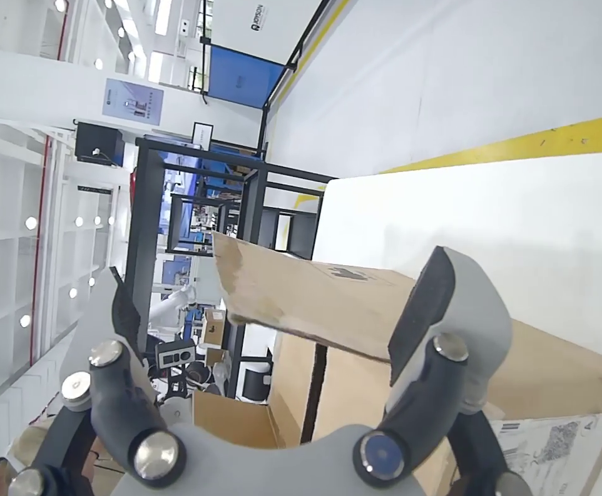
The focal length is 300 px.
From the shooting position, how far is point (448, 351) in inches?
2.95

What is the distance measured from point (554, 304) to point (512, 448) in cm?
15.4

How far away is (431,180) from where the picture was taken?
0.405m

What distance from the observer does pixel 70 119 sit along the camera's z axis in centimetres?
300.9

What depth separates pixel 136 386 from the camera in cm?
7.2

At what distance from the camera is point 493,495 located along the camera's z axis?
68mm

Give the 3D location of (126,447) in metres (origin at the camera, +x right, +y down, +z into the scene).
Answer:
(-0.035, 0.040, 0.059)

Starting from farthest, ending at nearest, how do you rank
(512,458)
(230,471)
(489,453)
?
1. (512,458)
2. (489,453)
3. (230,471)

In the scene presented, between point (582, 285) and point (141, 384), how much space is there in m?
0.304

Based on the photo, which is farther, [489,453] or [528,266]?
[528,266]

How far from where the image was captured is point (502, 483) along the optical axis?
70mm

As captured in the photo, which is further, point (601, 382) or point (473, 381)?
point (601, 382)

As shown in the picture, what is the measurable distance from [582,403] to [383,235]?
1.108 feet

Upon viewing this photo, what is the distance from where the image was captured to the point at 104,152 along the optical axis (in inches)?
126.81

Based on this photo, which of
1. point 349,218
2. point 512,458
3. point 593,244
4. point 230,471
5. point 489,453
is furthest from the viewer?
point 349,218

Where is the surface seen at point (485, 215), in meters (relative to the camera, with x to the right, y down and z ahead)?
(0.192, -0.032, 0.323)

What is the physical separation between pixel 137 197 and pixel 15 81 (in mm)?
3631

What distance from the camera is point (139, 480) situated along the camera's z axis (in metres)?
0.053

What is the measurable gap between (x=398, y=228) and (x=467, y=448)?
39.6cm

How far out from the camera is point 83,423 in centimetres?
7.2

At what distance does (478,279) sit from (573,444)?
16.7 cm

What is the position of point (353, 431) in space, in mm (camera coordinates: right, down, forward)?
(10, 39, 65)

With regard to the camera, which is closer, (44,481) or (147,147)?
(44,481)
